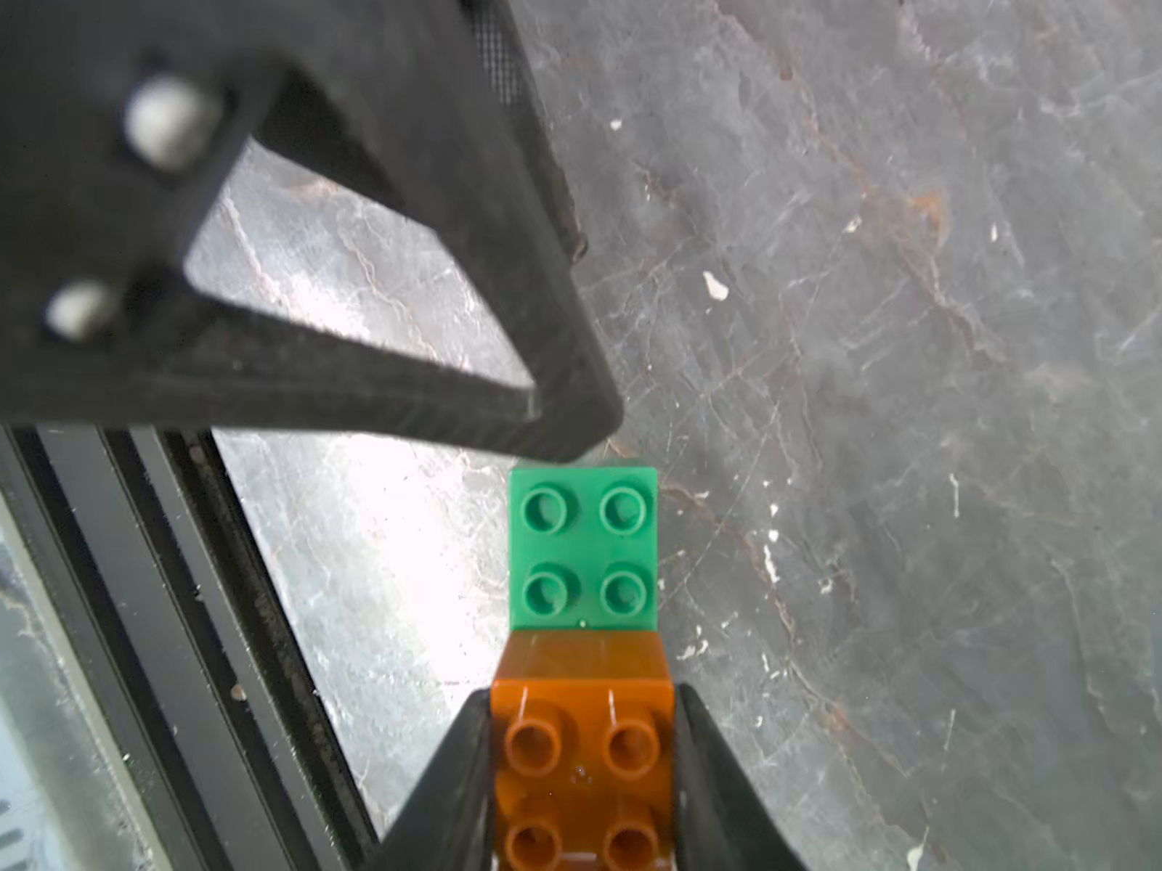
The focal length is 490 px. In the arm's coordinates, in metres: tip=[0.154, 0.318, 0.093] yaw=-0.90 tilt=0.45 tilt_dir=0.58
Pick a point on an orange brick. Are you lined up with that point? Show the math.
Orange brick: pixel (586, 753)
Spot straight below the gripper: (582, 712)
Error right in the image ≈ 0.000 m
Error up in the image ≈ 0.000 m
Image right, in the arm's axes = (cos(yaw), sin(yaw)) = (cos(-0.90), sin(-0.90)) = (0.622, -0.783)
Image up, in the arm's axes = (-sin(yaw), cos(yaw)) = (0.783, 0.622)
Move = error right · image right + error up · image up = 0.000 · (0.622, -0.783) + 0.000 · (0.783, 0.622) = (0.000, 0.000) m
New position = tip + move = (0.154, 0.318) + (0.000, 0.000) = (0.154, 0.318) m
Length of the move = √(0.000² + 0.000²) = 0.000 m
Lined up (within 0.02 m)? 0.000 < 0.02, so yes
